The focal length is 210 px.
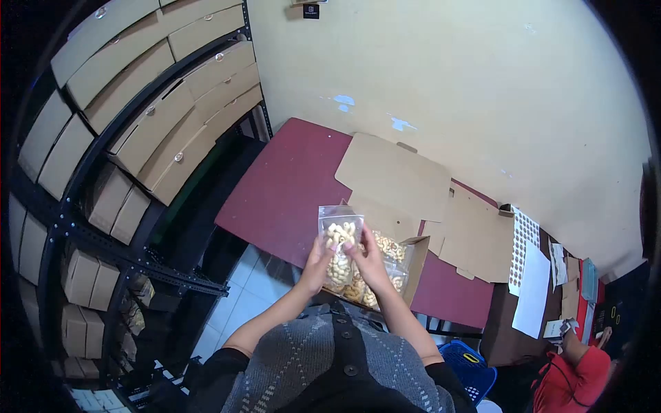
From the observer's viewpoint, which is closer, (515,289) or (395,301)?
(395,301)

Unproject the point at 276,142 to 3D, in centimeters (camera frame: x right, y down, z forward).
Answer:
(-27.5, -31.8, 94.1)

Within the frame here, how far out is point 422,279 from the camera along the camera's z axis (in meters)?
0.697

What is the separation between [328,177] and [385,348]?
68.6cm

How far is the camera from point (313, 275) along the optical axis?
14.76 inches

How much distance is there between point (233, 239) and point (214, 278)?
1.041 feet

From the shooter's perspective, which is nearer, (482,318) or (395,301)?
(395,301)

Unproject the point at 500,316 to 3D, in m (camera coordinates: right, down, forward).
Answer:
(0.707, 0.453, 0.600)

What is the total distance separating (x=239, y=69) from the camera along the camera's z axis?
602 mm

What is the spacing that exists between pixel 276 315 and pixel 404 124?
0.827 m

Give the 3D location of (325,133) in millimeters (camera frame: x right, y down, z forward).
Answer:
(-45, -374, 984)

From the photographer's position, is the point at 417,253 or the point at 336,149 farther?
the point at 336,149

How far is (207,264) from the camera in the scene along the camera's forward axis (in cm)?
122.2

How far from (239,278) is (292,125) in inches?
42.79

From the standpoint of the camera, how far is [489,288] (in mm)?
678

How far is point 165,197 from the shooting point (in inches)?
20.92

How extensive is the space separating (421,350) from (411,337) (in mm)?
54

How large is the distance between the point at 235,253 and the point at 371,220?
1009 millimetres

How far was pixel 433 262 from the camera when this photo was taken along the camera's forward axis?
728 mm

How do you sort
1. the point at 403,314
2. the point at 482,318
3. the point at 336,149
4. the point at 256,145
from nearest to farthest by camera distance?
the point at 403,314
the point at 482,318
the point at 336,149
the point at 256,145

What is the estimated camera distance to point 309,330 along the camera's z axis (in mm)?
289

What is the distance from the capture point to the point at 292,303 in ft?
1.259

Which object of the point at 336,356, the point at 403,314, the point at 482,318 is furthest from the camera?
the point at 482,318
